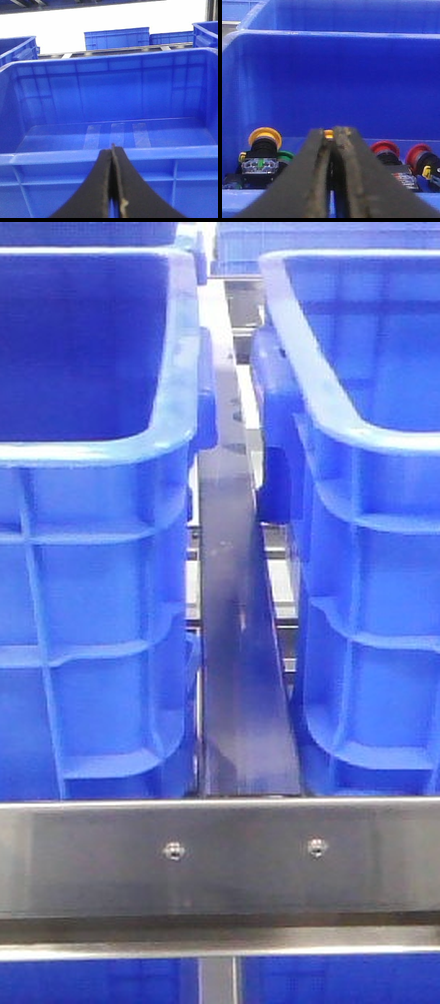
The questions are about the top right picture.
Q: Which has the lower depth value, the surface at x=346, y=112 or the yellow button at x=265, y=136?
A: yellow button at x=265, y=136
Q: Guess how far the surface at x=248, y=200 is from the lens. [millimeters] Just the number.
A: 184
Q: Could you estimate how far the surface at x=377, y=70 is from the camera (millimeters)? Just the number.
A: 480
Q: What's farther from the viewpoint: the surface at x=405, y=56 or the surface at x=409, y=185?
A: surface at x=405, y=56
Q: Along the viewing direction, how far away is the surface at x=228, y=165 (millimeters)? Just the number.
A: 427
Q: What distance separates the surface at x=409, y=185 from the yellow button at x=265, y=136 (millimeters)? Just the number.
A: 168
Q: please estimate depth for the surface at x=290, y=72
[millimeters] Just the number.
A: 481
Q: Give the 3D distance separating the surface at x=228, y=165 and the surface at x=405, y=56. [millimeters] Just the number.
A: 264
